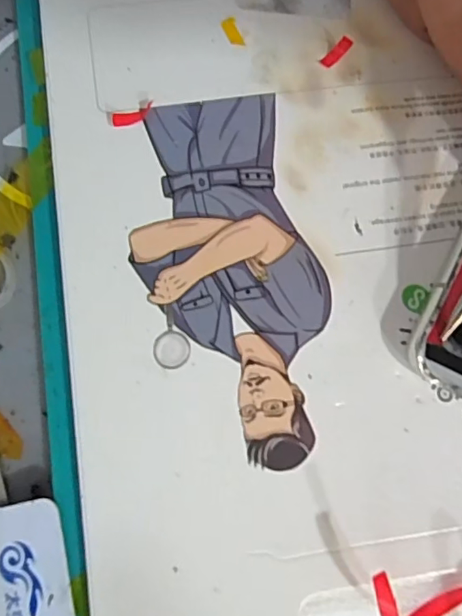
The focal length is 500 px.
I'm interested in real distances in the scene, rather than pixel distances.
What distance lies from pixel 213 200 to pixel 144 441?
2.08 inches

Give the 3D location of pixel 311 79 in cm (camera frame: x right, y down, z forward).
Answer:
(2.0, -5.6, 11.9)

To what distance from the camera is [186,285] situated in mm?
107

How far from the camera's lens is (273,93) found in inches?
4.60

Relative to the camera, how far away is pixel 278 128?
0.378 ft

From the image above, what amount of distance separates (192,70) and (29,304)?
69mm

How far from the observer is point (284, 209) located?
11.3 cm

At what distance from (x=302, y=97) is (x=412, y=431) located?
7.8 cm

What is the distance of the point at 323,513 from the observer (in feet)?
0.341

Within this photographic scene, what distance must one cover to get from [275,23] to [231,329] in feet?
0.258

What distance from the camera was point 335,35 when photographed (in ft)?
0.401

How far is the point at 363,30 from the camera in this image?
12.3 centimetres

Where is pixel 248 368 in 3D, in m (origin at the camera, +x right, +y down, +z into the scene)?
(0.003, 0.012, 0.106)

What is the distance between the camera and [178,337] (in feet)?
0.347

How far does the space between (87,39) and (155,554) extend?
0.376 feet

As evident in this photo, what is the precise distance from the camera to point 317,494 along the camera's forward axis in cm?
10.4

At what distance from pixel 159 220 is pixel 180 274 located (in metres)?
0.013

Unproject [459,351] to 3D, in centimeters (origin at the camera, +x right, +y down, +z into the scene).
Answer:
(4.4, 0.8, 10.5)
